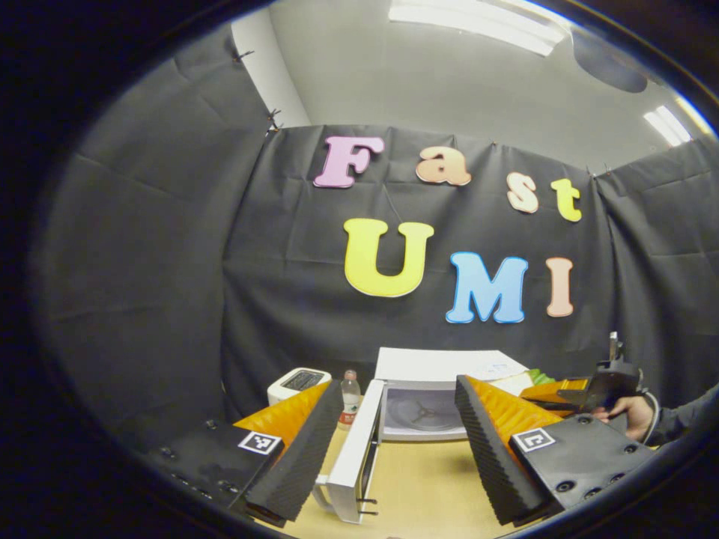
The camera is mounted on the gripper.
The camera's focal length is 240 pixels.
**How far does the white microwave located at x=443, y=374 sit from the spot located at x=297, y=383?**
around 39.6 cm

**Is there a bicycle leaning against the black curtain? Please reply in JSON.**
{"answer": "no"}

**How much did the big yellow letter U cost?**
The photo doesn't show what the letter cost, so I can't tell.

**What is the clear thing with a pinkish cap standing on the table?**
A plastic bottle

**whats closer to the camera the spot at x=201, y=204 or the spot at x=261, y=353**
the spot at x=201, y=204

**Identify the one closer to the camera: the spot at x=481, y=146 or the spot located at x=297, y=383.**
the spot located at x=297, y=383

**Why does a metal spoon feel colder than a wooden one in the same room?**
Metal conducts heat away from your hand faster than wood does.

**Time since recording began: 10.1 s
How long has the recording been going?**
10.1 s

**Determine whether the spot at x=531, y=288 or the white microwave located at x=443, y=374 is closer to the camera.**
the white microwave located at x=443, y=374

